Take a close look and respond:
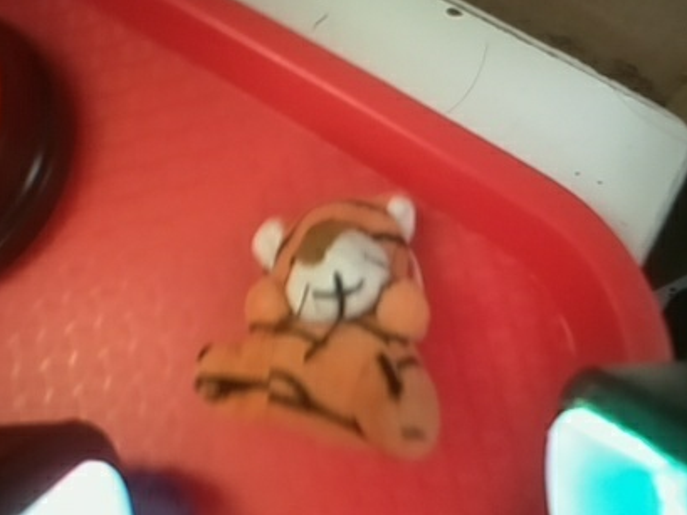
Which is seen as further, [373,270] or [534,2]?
[534,2]

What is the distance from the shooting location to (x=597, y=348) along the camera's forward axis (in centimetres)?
13.8

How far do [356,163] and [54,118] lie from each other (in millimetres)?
86

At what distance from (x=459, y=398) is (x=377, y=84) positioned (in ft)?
0.275

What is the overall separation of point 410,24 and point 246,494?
0.143m

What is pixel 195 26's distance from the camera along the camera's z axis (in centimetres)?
15.0

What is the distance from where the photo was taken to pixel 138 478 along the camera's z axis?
140 mm

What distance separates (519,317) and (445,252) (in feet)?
0.085

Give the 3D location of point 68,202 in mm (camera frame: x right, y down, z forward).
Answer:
(-79, -16, 156)

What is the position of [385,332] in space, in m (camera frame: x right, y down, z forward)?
(0.009, 0.016, 0.116)

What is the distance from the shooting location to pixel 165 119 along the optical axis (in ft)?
0.525

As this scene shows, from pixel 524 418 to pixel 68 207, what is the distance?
5.41 inches

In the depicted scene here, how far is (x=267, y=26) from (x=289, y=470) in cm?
11.6

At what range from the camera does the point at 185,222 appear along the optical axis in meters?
0.154

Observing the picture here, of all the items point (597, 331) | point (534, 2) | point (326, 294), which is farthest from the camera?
point (534, 2)

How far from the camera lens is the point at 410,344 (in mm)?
114

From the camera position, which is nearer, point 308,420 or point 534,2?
point 308,420

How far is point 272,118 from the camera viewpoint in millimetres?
159

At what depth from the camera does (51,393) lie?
0.145 meters

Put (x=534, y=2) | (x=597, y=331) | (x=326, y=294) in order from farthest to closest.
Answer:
1. (x=534, y=2)
2. (x=597, y=331)
3. (x=326, y=294)

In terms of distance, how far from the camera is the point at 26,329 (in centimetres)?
14.8

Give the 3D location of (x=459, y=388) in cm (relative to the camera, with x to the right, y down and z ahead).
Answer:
(3.0, 3.4, 14.3)
